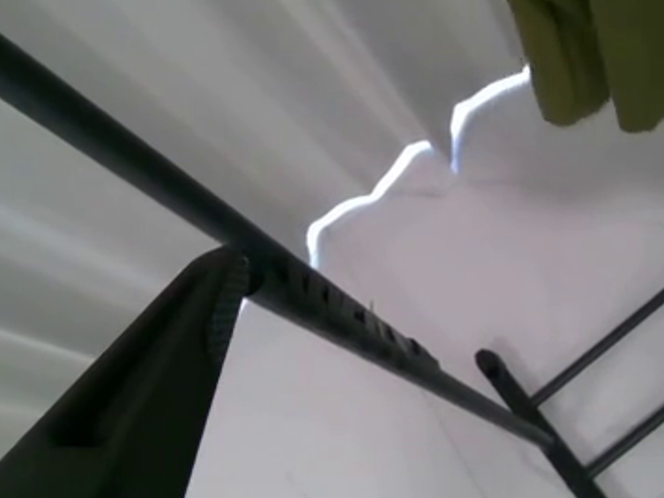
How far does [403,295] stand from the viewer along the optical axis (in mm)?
1202

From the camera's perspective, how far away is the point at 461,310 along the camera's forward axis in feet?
3.664

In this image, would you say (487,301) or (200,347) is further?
(487,301)

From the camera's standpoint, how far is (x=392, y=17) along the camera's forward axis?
1066 mm

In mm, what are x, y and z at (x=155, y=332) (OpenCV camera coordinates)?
(-49, 24, 182)

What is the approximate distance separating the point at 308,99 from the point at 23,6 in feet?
1.455

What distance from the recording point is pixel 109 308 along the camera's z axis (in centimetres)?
127.6

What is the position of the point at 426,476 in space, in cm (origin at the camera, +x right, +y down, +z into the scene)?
(16.3, 39.4, 101.9)

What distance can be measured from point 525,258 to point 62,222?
2.640ft

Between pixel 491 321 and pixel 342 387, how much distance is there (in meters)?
0.322

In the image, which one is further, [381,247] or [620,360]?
[381,247]

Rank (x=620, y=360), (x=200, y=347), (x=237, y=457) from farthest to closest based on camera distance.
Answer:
(x=237, y=457) → (x=620, y=360) → (x=200, y=347)

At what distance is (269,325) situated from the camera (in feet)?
4.428

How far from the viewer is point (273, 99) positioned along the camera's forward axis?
3.604 feet

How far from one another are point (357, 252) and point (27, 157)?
61.6 cm

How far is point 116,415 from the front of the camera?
156mm

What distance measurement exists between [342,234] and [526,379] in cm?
53.8

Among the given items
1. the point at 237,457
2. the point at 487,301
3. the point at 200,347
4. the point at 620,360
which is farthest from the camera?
the point at 237,457

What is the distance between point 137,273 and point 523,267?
74.5 centimetres

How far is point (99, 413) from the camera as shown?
0.517ft

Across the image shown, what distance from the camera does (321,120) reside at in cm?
117.0

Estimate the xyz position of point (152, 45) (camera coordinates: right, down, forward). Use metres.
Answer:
(-0.258, -0.298, 0.956)
